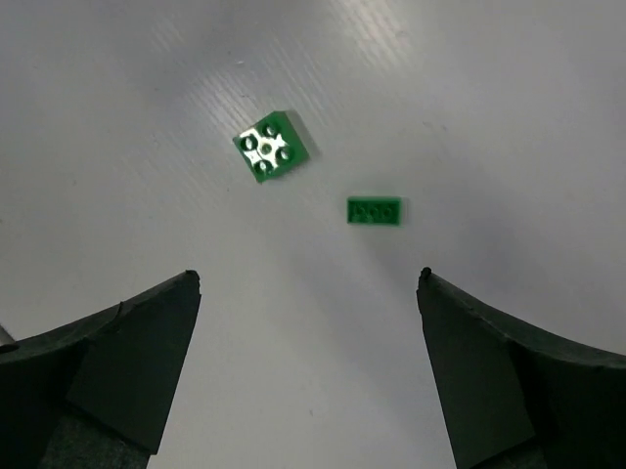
object width the tiny green lego at [270, 146] ... 3 centimetres
